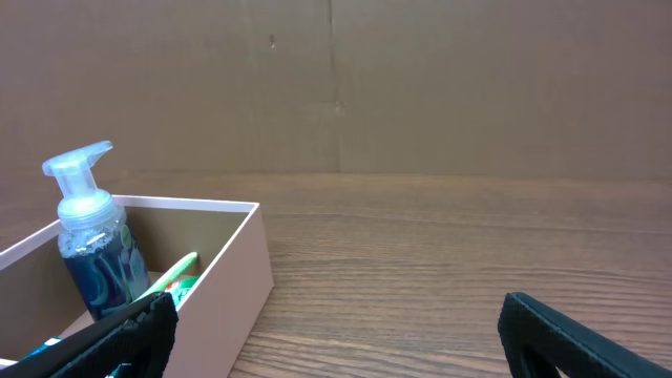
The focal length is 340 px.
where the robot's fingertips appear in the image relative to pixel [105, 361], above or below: above
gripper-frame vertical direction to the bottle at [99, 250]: down
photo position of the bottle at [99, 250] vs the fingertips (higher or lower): higher
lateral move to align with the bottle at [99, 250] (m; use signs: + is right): -0.204
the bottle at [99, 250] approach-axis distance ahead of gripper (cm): 17.1
